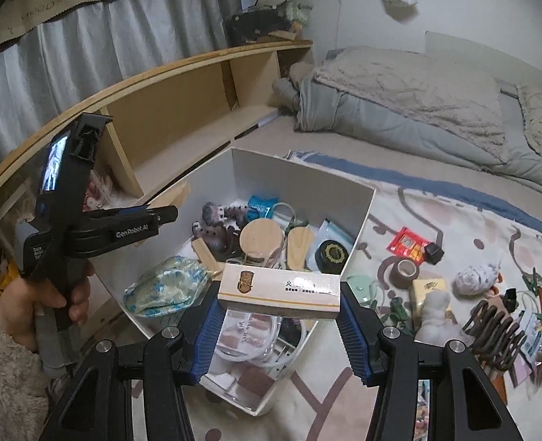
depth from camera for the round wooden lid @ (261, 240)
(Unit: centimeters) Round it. 35 centimeters or so.
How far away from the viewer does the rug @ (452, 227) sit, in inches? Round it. About 14 inches from the camera.
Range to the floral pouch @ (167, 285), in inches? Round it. The camera is 10 inches from the floral pouch @ (167, 285).
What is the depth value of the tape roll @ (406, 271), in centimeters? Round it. Looks like 29 centimeters.
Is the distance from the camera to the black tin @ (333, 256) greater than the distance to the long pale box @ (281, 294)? yep
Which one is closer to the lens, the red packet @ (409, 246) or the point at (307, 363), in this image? Going with the point at (307, 363).
